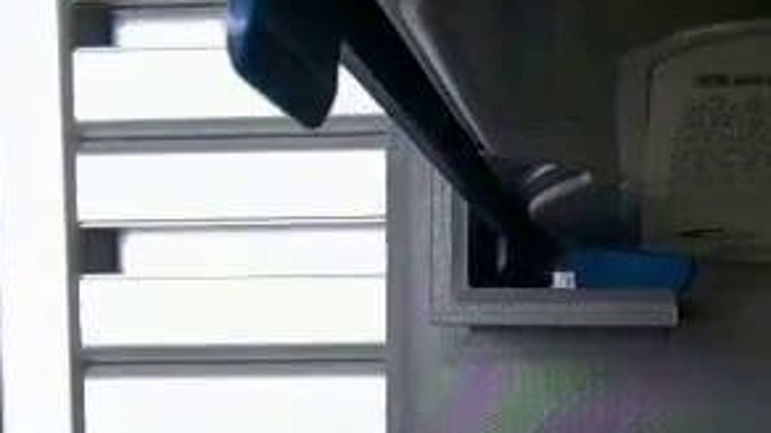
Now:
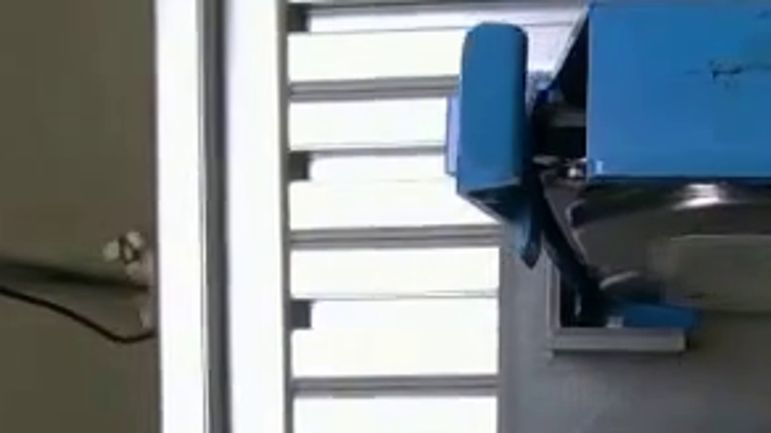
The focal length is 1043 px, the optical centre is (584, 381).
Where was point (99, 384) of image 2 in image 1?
hidden
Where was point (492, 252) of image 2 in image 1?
[374, 155]
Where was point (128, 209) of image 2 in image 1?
hidden
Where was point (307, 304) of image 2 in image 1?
[102, 235]
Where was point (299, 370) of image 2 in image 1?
[91, 338]
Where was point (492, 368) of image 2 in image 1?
[373, 334]
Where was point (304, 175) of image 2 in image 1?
[94, 38]
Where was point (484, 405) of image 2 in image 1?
[359, 388]
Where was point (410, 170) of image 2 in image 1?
hidden
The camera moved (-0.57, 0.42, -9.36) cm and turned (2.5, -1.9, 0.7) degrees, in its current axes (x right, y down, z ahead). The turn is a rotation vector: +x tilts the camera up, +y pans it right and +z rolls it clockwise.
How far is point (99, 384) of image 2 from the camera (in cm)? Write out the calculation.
Match in image 1: hidden, so can't triangulate
Depth ≈ 112.6 cm
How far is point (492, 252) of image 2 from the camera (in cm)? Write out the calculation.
Match in image 1: (374, 155)
Lens distortion: small
Corrected for the turn = (374, 155) rotated by (-2.5, 1.9, -0.7) degrees = (409, 206)
Disparity in x = 409 − 492 = -83 px
Pixels from centre = 409 − 584 = -175 px
Depth = (focal length × move right − pixels from centre × move ahead) / disparity = (1043 × (-0.57) − (-175) × (-9.36)) / (-83) = (-594.51 − 1638) / (-83) = -2232.51 / (-83) = 26.9 cm
